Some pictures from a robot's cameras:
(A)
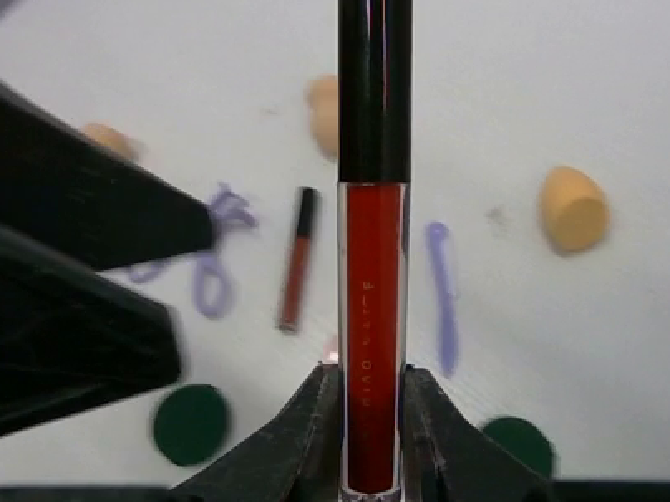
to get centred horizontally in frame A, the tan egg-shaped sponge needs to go left.
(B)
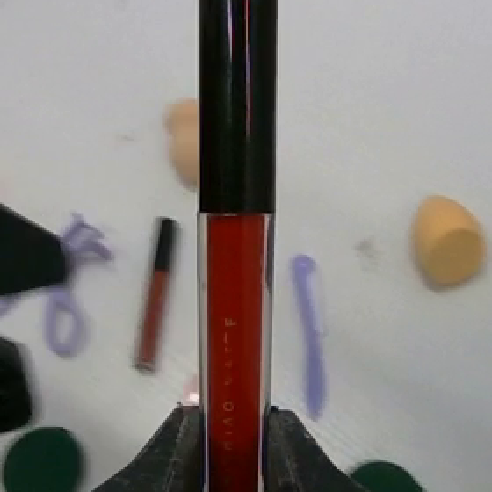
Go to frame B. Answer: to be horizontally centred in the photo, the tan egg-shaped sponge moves left.
